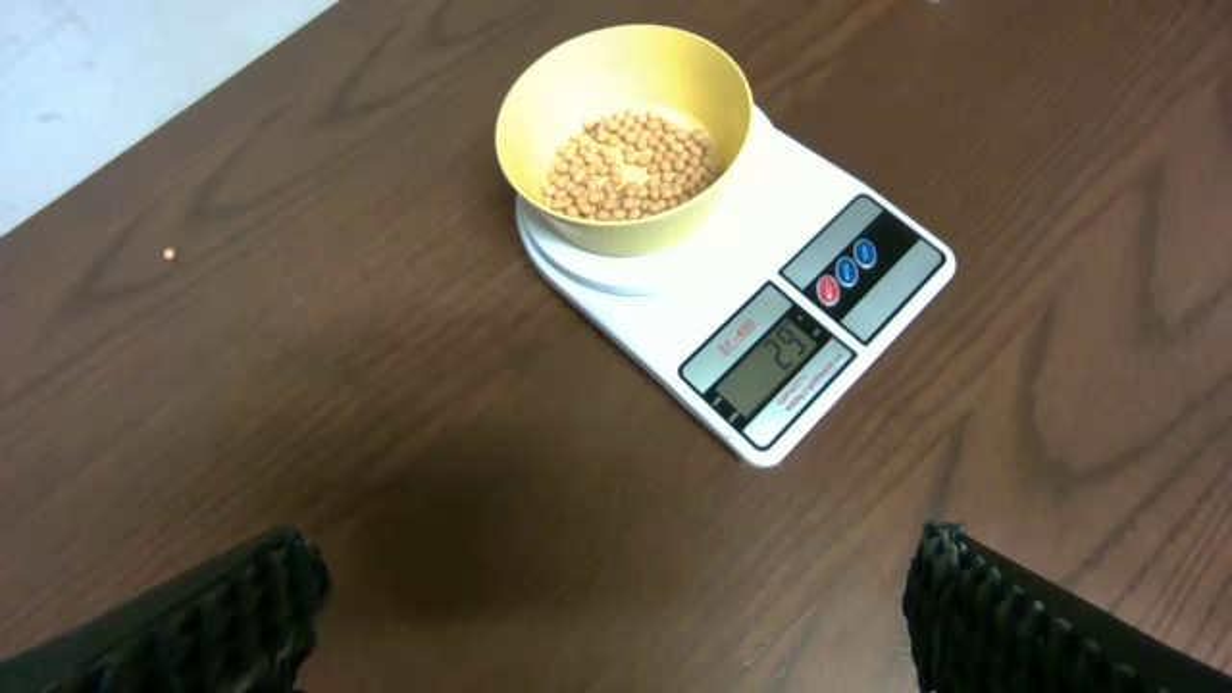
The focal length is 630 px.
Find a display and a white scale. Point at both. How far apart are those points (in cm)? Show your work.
Display: at (784, 349), depth ≈ 29.6 cm
White scale: at (755, 314), depth ≈ 30.3 cm
Gap in the image plane ≈ 2.1 cm
Depth gap = 30.3 − 29.6 = 0.7 cm
Straight-line distance = √(gap in the image plane² + depth gap²) = √(2.1² + 0.7²) = 2.2 cm
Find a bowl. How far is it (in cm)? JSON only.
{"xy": [643, 68], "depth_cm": 32.1}
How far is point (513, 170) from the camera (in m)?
0.287
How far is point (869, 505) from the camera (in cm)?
27.8
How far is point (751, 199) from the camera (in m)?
0.324
